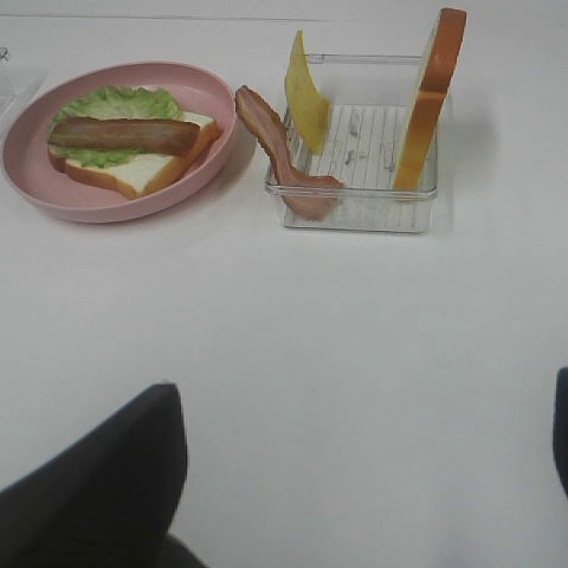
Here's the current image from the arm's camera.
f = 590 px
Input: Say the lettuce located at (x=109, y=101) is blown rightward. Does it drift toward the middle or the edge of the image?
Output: The middle.
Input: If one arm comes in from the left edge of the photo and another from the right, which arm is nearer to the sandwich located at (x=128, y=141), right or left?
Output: Left.
